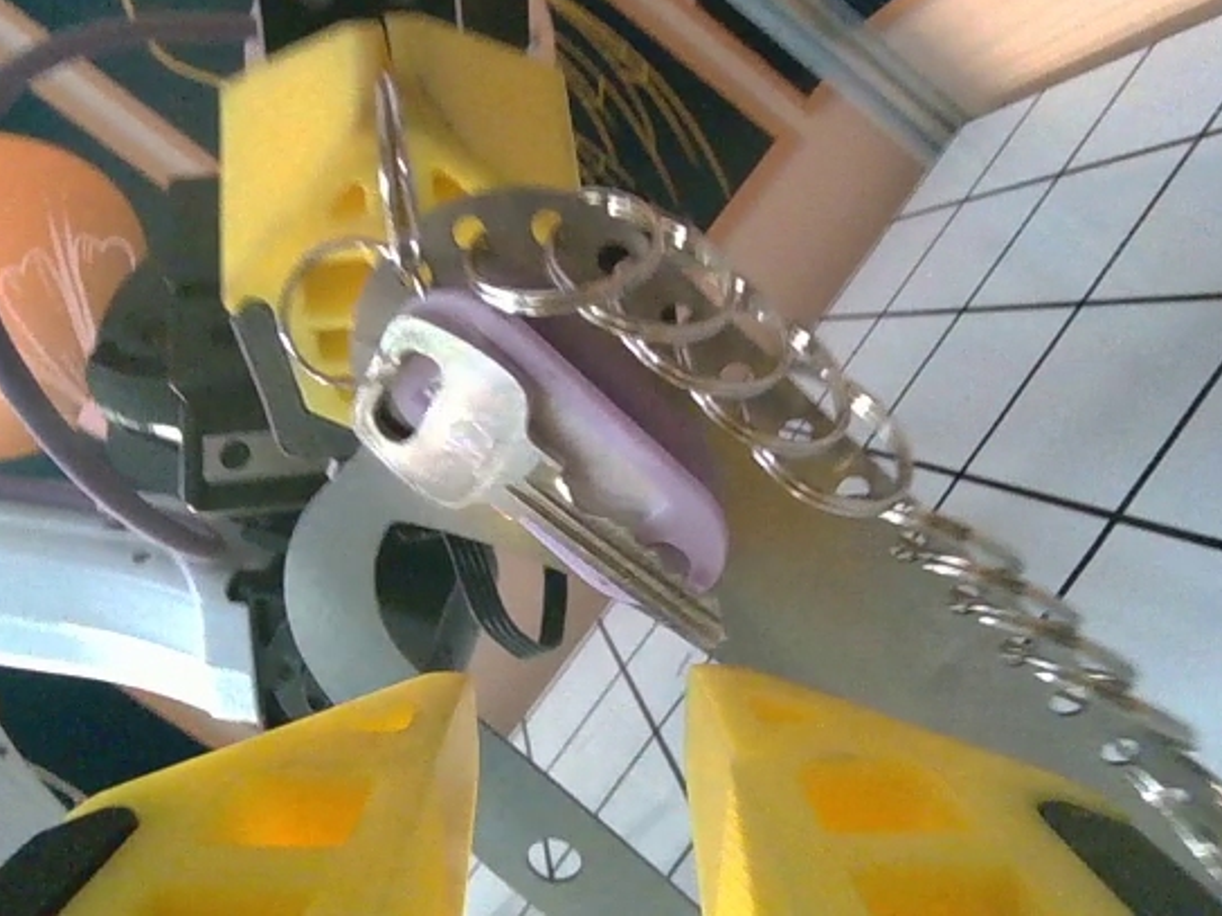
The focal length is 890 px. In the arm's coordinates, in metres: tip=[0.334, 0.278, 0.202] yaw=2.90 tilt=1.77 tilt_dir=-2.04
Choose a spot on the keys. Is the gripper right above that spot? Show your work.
Keys: at (520, 455)
Where the gripper would land: below the picture
Error right in the picture ≈ 0.013 m
Error up in the picture ≈ 0.018 m
Picture right, in the arm's axes = (cos(yaw), sin(yaw)) = (cos(2.90), sin(2.90)) = (-0.971, 0.239)
Picture up, in the arm's axes = (-sin(yaw), cos(yaw)) = (-0.239, -0.971)
Move = error right × picture right + error up × picture up = 0.013 × (-0.971, 0.239) + 0.018 × (-0.239, -0.971) = (-0.017, -0.014) m
Target = tip + move = (0.334, 0.278) + (-0.017, -0.014) = (0.317, 0.264) m
Length of the move = √((-0.017)² + (-0.014)²) = 0.022 m
Lined up (within 0.02 m)? 0.022 ≥ 0.02, so no
